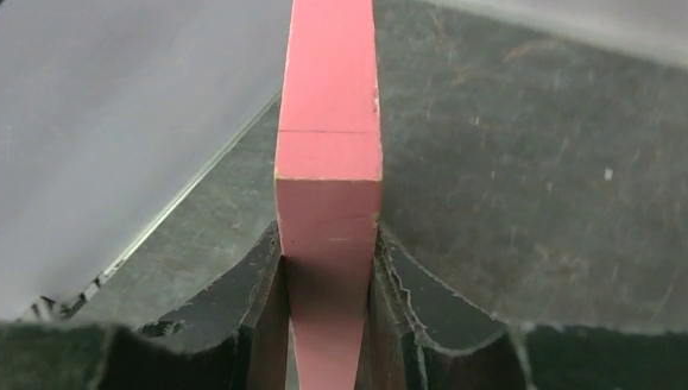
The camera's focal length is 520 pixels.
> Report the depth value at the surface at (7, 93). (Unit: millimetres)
616
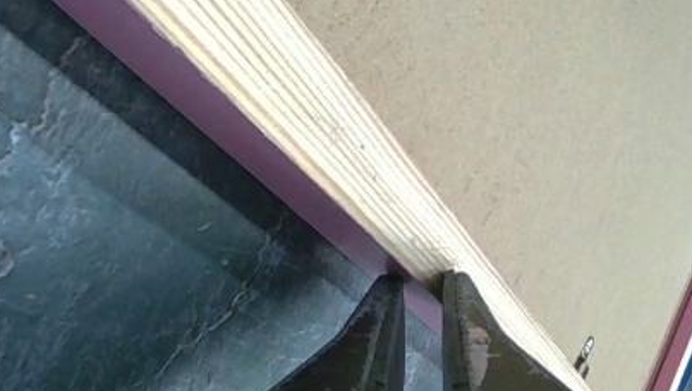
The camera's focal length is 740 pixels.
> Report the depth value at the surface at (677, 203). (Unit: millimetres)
302
